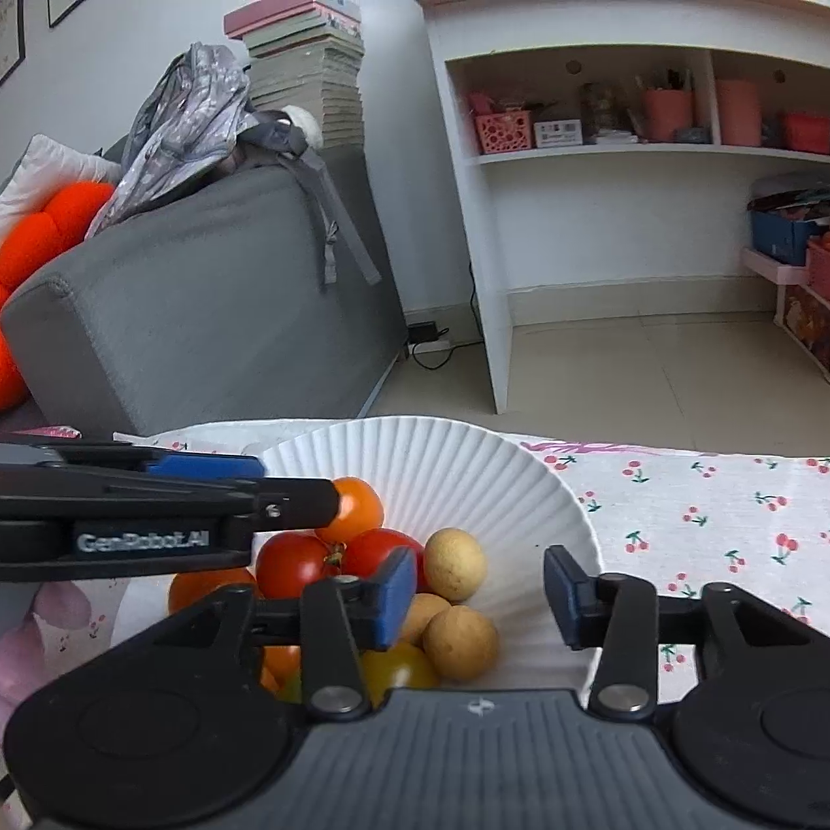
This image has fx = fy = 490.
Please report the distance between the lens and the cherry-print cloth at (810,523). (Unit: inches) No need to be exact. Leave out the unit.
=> 8
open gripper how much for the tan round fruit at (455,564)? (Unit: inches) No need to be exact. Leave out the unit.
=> 1
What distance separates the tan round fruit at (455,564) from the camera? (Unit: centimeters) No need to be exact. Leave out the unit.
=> 18
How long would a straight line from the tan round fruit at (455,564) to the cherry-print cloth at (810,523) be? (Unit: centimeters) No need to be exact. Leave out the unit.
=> 17
